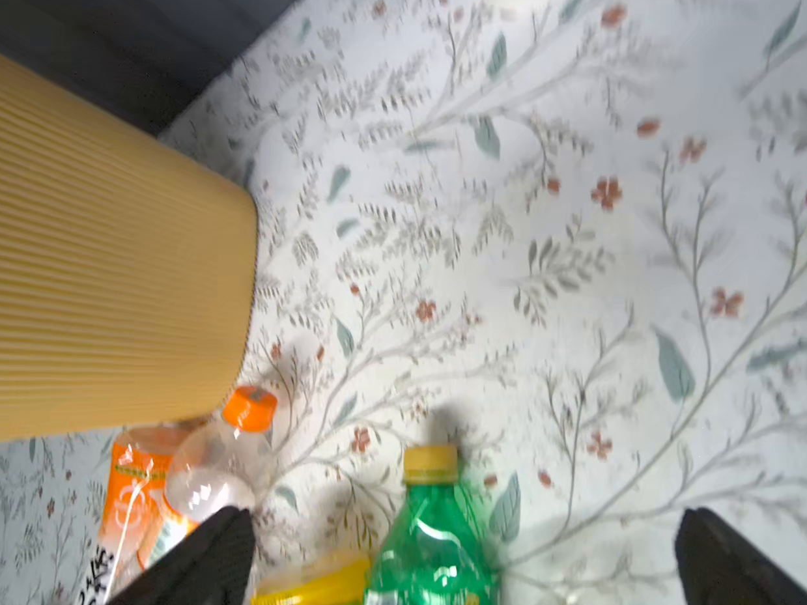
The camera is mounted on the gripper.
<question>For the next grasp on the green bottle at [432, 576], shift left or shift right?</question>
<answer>left</answer>
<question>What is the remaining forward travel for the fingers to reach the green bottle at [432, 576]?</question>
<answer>about 2.8 inches</answer>
